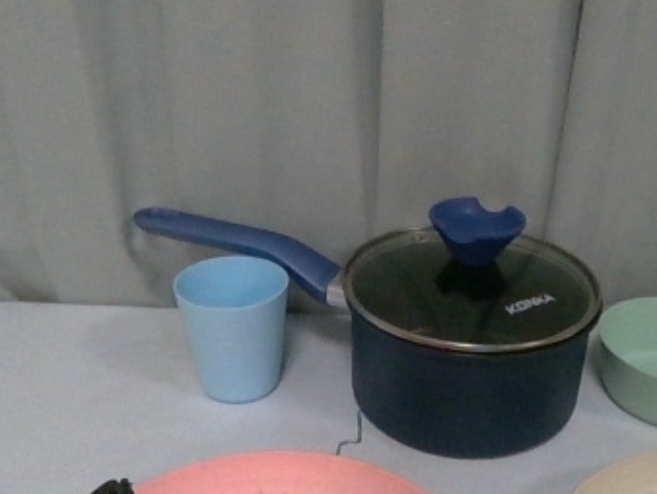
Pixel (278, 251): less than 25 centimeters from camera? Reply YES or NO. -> NO
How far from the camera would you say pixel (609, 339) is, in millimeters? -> 577 millimeters
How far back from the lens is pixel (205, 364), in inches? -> 21.0 inches
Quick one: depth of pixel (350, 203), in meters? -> 0.583 meters
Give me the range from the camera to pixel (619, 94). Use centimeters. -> 52.0 centimeters
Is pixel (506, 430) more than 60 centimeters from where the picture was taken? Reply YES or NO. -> NO
